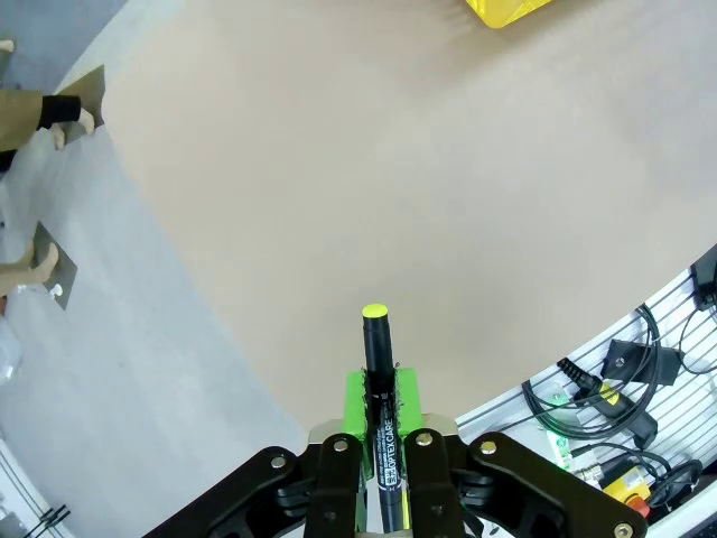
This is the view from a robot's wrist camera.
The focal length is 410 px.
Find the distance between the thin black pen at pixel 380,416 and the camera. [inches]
Close to 5.4 inches.

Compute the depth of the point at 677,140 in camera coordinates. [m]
Somewhere near 0.323 meters.

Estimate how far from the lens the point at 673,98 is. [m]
It's about 0.313 meters away.

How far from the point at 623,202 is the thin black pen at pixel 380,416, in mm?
That's roughly 364 millimeters.

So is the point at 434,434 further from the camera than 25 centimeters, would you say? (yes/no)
no

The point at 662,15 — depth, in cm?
Approximately 29.1 centimeters.

